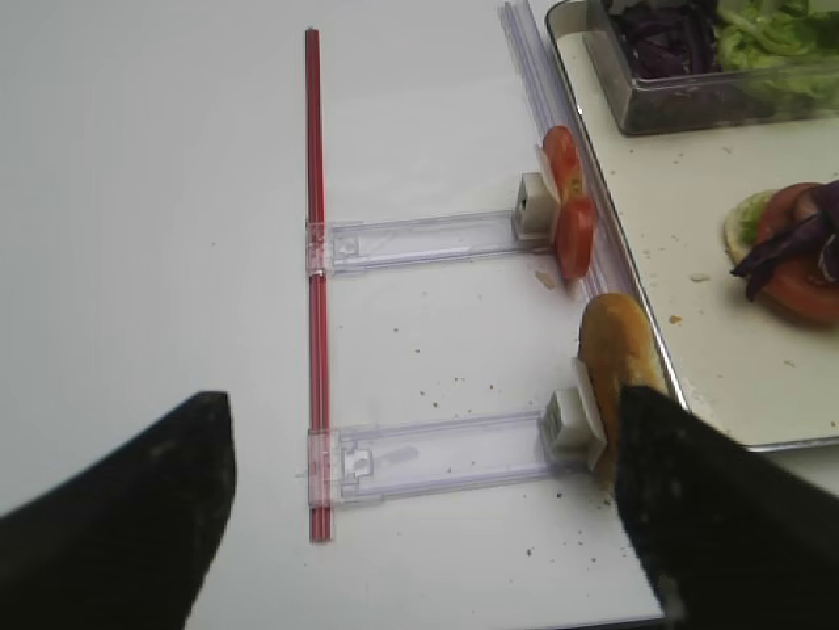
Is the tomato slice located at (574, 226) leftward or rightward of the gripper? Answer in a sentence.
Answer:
To grasp the tomato slice located at (574, 226), the jaws have to slide right.
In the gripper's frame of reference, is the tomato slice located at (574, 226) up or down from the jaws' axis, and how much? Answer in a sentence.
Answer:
The gripper's vertical error to the tomato slice located at (574, 226), expressed in its own frame, is 1.1 inches down.
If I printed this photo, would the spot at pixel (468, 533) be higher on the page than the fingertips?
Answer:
No.
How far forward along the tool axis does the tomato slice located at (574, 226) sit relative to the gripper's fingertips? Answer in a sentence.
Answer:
The forward offset of the tomato slice located at (574, 226) from the gripper's fingertips along the gripper's pointing direction is 9.2 inches.
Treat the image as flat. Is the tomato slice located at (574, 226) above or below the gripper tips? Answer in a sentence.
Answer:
In the image, the tomato slice located at (574, 226) is above the gripper tips.
